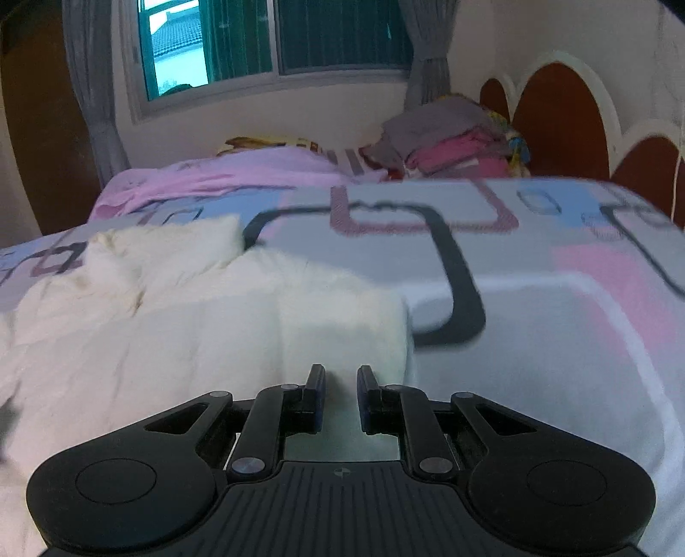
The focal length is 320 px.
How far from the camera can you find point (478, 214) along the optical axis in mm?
376

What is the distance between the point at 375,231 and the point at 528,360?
0.22 m

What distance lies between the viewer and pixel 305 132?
1.56 metres

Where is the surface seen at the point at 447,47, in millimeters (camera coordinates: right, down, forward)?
(592, -1306, 1246)

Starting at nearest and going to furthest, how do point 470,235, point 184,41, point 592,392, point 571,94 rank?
point 592,392, point 470,235, point 571,94, point 184,41

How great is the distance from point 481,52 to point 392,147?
901mm

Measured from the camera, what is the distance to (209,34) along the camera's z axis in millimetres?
1188

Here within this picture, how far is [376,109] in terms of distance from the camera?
4.972 ft

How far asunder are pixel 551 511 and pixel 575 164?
125.3cm

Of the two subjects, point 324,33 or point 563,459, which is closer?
point 563,459

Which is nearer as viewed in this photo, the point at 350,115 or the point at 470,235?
the point at 470,235

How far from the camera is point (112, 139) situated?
1.33 meters

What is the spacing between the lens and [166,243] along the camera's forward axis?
0.991 feet

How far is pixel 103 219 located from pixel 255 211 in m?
0.42

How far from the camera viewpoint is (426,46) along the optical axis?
1.23 m

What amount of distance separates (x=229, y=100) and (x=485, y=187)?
1523mm

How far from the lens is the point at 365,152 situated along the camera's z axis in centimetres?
147.9

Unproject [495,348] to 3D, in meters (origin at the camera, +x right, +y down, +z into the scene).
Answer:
(0.120, 0.041, 0.217)

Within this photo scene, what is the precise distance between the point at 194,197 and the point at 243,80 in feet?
4.08

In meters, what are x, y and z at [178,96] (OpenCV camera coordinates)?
(-0.869, -1.082, 1.352)

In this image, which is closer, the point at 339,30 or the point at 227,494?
the point at 227,494

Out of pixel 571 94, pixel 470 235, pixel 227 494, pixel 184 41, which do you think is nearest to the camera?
pixel 227 494

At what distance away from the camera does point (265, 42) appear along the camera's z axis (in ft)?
4.16
